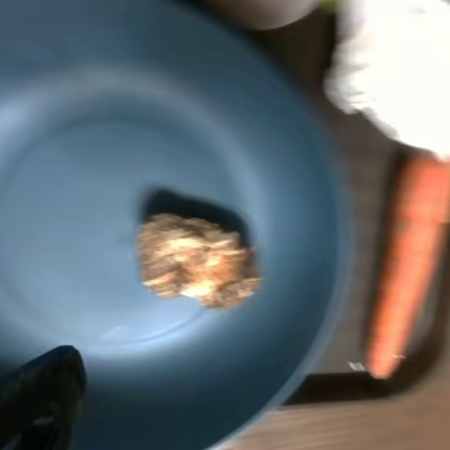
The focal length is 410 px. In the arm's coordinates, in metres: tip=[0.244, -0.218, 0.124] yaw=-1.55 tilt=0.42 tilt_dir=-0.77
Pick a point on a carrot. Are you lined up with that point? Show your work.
Carrot: pixel (424, 186)
Spot straight below the gripper: (209, 260)
Offset right in the image ≈ 0.116 m
Offset up in the image ≈ 0.035 m
Image right, in the arm's axes = (cos(yaw), sin(yaw)) = (cos(-1.55), sin(-1.55)) = (0.021, -1.000)
Image up, in the arm's axes = (-sin(yaw), cos(yaw)) = (1.000, 0.021)
Move = offset right × image right + offset up × image up = 0.116 × (0.021, -1.000) + 0.035 × (1.000, 0.021) = (0.037, -0.115) m
New position = tip + move = (0.244, -0.218) + (0.037, -0.115) = (0.281, -0.333) m
Length of the move = √(0.037² + (-0.115)²) = 0.121 m
Lined up (within 0.02 m)? 0.121 ≥ 0.02, so no
